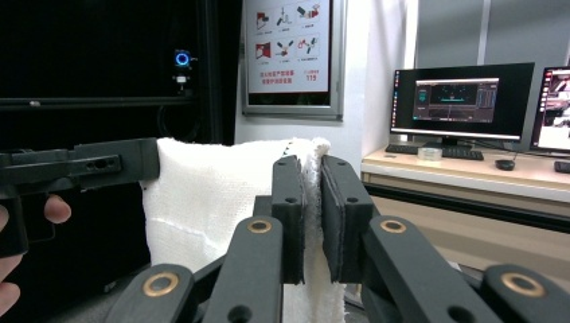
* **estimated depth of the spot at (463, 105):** 1.47 m
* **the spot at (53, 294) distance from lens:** 1.33 m
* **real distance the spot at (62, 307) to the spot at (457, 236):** 1.83 m
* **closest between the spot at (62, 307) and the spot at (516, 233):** The spot at (516, 233)
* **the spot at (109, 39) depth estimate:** 1.19 m
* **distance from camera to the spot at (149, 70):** 1.35 m
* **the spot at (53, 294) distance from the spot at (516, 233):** 1.99 m
